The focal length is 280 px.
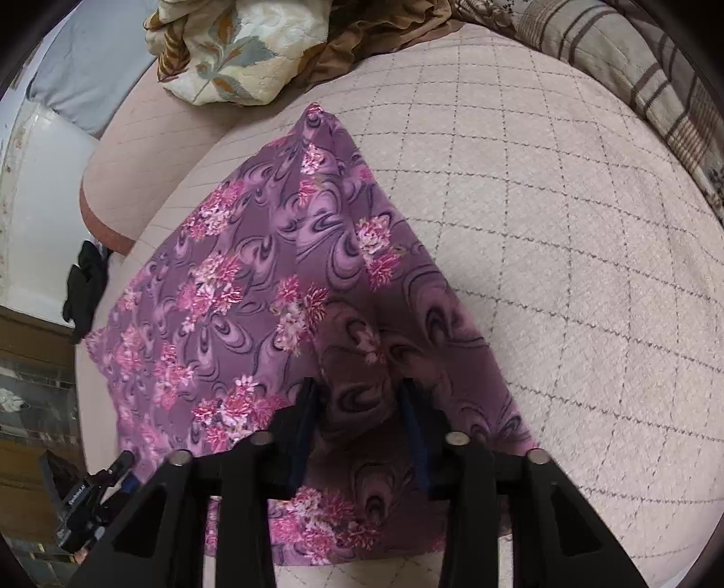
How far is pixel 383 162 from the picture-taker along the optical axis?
15.6cm

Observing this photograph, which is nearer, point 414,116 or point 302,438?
point 302,438

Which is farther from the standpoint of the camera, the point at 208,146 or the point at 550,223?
the point at 208,146

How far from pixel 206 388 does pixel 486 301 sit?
0.602 ft

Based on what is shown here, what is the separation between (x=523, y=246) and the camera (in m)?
0.106

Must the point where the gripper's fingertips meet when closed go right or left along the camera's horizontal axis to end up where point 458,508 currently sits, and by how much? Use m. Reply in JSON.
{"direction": "right", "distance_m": 0.023}

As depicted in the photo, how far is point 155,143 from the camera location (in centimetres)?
34.5

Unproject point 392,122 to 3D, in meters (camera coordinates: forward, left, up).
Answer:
(0.163, -0.025, 0.135)

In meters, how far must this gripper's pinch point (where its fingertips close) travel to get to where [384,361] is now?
0.019

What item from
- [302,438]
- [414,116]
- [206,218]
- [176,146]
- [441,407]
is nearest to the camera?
[302,438]

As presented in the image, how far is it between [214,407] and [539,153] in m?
0.258

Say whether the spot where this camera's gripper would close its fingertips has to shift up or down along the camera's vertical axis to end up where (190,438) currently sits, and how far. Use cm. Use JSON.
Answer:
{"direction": "down", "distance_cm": 6.1}

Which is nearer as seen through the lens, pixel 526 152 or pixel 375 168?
pixel 526 152

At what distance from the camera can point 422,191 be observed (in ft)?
0.452

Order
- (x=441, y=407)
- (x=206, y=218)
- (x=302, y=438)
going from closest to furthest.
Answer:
1. (x=302, y=438)
2. (x=441, y=407)
3. (x=206, y=218)

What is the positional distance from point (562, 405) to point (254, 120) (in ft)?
1.346

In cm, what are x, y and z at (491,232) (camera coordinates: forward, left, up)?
(11.5, -6.2, 3.7)

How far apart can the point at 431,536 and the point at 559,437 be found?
0.069 metres

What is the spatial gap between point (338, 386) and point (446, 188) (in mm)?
112

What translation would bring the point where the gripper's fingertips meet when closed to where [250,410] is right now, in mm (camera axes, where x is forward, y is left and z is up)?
(22, 65, -22)

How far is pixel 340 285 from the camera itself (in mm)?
133

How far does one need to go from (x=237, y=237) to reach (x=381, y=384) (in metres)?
0.144

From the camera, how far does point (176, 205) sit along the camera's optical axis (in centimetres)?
33.2

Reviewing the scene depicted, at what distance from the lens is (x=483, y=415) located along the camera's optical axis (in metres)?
0.099

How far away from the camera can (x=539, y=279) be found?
100mm

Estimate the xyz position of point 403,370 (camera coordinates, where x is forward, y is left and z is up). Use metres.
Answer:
(0.121, -0.021, -0.026)

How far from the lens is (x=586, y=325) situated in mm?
85
